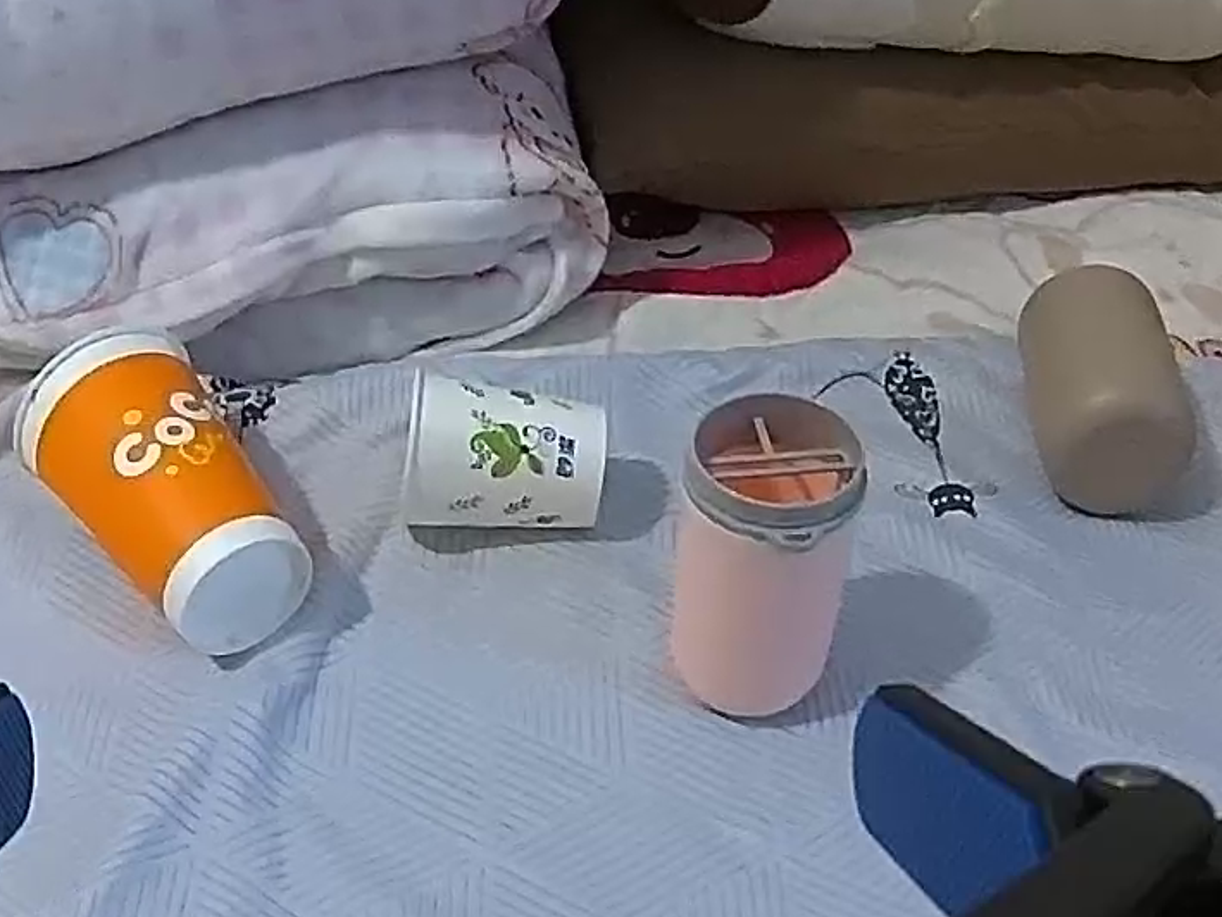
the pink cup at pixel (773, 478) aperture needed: 6 cm
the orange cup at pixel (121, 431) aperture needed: 7 cm
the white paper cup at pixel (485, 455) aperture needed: 6 cm
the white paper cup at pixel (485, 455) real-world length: 8 cm
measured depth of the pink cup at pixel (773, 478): 41 cm
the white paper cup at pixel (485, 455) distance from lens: 51 cm
